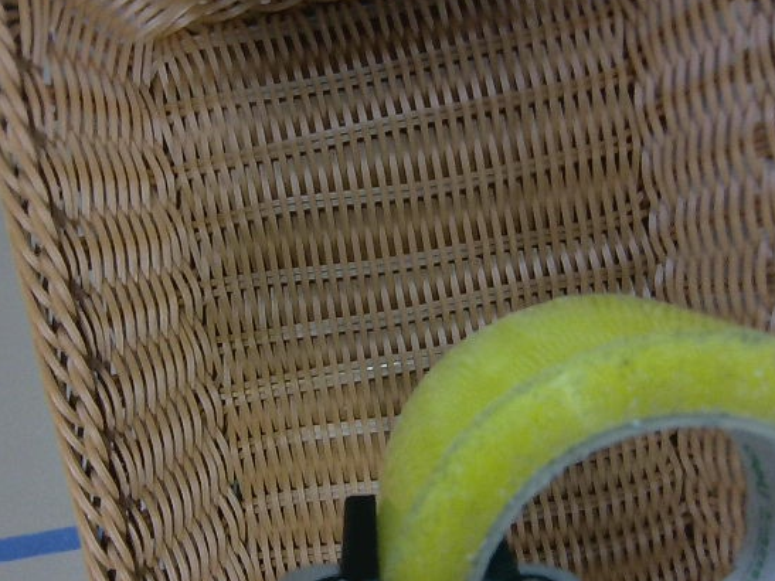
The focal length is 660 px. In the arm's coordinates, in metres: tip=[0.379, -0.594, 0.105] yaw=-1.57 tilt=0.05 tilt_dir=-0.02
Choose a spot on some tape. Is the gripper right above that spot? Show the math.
Tape: at (690, 371)
Going straight down, the gripper lands at: (416, 538)
Offset right in the image ≈ 0.050 m
Offset up in the image ≈ 0.046 m
Image right, in the arm's axes = (cos(yaw), sin(yaw)) = (cos(-1.57), sin(-1.57)) = (0.001, -1.000)
Image up, in the arm's axes = (-sin(yaw), cos(yaw)) = (1.000, 0.001)
Move = offset right × image right + offset up × image up = 0.050 × (0.001, -1.000) + 0.046 × (1.000, 0.001) = (0.046, -0.050) m
Target = tip + move = (0.379, -0.594) + (0.046, -0.050) = (0.425, -0.644) m
Distance to move = √(0.046² + (-0.050)²) = 0.068 m
Lined up (within 0.02 m)? 0.068 ≥ 0.02, so no
